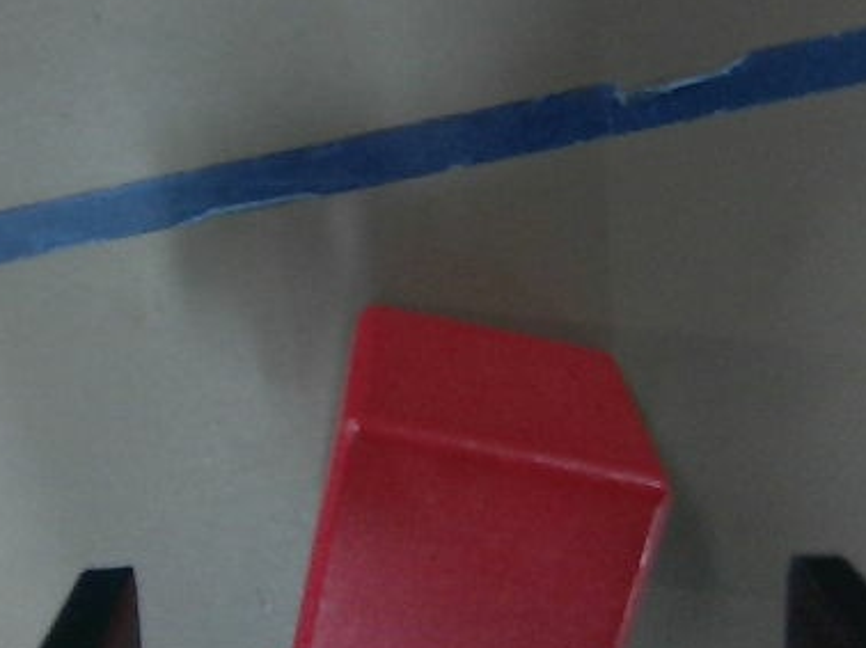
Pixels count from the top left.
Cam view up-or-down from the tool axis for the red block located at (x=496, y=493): Up
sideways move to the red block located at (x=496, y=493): Right by 0.6 cm
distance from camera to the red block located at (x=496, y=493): 15.8 cm
